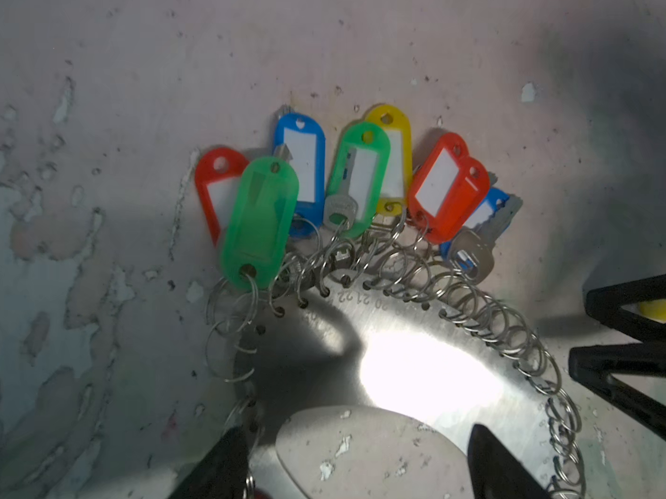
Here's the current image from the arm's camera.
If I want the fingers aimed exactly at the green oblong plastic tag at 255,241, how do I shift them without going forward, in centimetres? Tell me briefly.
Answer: 3.5 centimeters left and 4.0 centimeters up, then it's aligned.
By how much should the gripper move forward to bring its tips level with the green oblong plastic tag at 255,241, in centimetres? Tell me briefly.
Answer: 4.7 centimeters from the fingertips.
